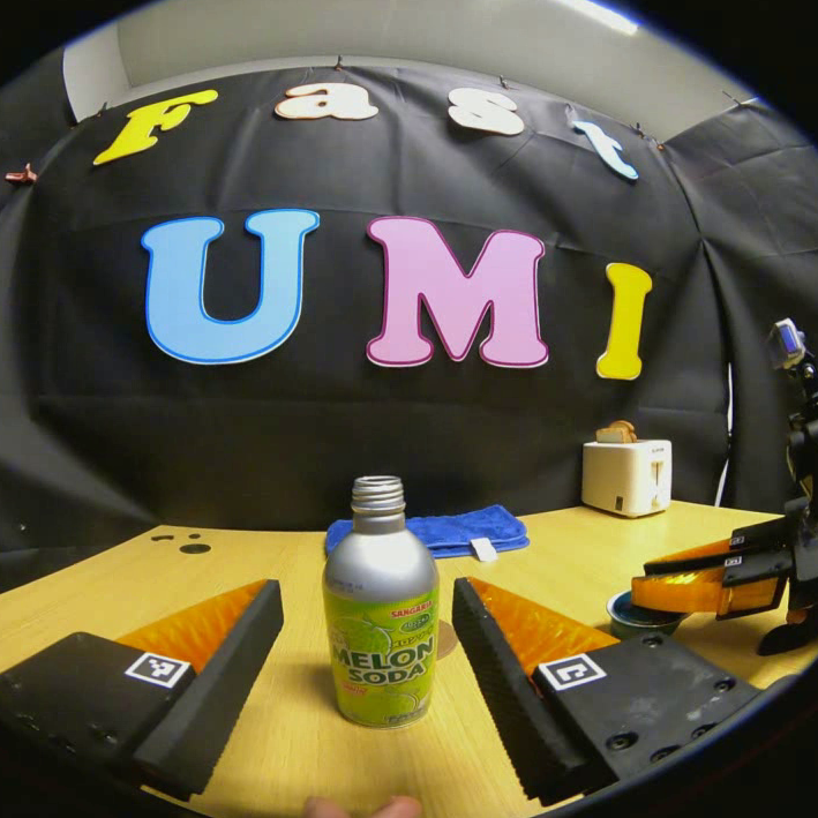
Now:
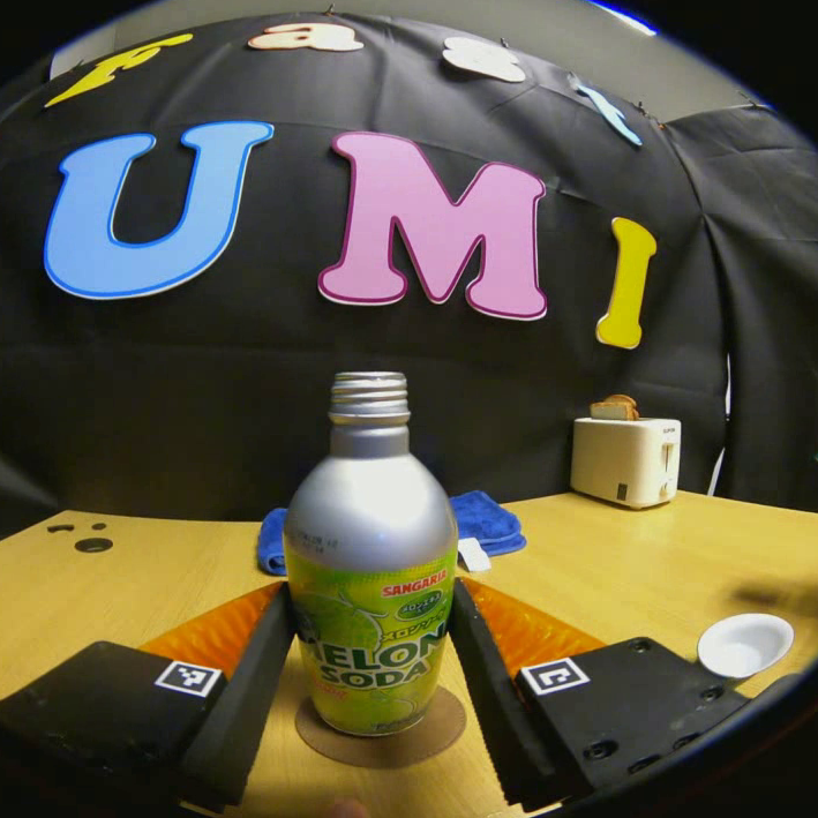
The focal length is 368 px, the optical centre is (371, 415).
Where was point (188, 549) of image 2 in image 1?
[275, 555]
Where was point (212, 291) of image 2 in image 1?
[287, 357]
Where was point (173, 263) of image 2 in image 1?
[257, 337]
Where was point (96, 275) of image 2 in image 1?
[195, 344]
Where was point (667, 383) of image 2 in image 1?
[668, 406]
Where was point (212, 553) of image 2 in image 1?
[289, 555]
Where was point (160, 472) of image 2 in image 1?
[249, 497]
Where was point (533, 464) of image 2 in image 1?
[549, 482]
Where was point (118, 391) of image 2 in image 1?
[214, 435]
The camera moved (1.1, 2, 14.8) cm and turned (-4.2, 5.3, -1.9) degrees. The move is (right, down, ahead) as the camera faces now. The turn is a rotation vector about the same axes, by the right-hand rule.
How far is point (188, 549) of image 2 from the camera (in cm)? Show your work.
In image 1: (275, 555)
Lens distortion: too large to triangulate
Depth ≈ 37.1 cm
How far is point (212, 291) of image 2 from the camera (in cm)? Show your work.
In image 1: (287, 357)
Lens distortion: too large to triangulate
Depth ≈ 38.3 cm
